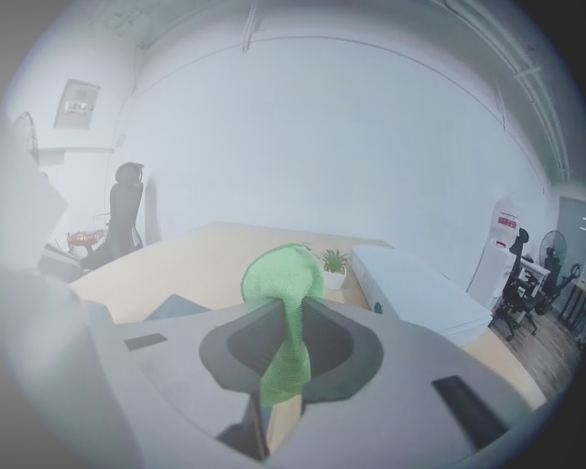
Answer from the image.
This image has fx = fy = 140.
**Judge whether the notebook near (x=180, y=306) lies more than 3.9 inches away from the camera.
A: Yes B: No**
A

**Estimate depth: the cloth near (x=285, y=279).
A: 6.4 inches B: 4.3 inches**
B

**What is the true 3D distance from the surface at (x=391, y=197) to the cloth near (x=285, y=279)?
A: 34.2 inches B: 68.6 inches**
A

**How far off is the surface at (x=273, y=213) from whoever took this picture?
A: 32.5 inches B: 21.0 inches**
A

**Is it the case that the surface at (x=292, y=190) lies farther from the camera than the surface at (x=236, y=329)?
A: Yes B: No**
A

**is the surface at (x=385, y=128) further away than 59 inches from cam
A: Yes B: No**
B

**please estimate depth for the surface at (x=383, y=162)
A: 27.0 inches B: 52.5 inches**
A

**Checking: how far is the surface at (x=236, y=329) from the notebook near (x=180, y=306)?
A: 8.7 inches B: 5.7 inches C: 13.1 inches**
A

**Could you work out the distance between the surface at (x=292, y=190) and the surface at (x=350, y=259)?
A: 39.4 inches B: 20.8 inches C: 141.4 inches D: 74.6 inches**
B

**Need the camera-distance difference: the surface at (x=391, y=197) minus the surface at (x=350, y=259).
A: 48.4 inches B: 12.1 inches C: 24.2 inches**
B

